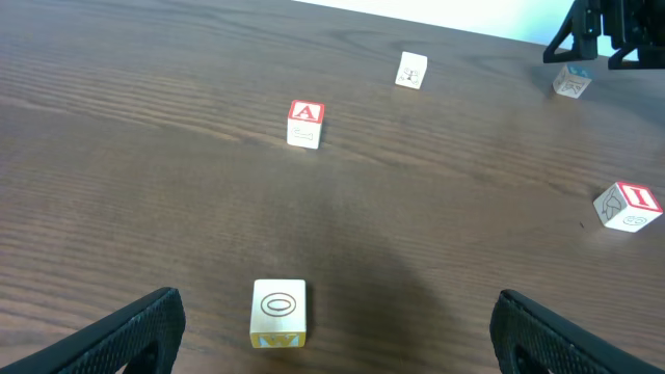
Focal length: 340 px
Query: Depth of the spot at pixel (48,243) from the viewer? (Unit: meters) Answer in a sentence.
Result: In camera coordinates, the spot at pixel (48,243) has a depth of 0.224 m.
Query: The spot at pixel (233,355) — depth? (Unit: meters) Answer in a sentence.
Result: The spot at pixel (233,355) appears at a camera distance of 0.194 m.
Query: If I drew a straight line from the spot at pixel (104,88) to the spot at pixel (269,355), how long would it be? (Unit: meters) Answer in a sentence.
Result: The straight-line distance between the spot at pixel (104,88) and the spot at pixel (269,355) is 0.310 m.
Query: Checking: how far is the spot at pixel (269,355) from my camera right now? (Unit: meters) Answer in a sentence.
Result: Judging by eye, the spot at pixel (269,355) is 0.196 m from the camera.
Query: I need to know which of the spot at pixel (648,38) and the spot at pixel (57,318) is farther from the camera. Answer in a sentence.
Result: Of the spot at pixel (648,38) and the spot at pixel (57,318), the more remote from the camera is the spot at pixel (648,38).
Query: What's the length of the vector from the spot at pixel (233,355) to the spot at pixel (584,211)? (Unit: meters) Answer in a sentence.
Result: The spot at pixel (584,211) lies at a distance from the spot at pixel (233,355) of about 0.322 m.
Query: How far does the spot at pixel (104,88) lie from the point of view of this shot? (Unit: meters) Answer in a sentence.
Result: From where the picture was taken, the spot at pixel (104,88) is about 0.336 m away.
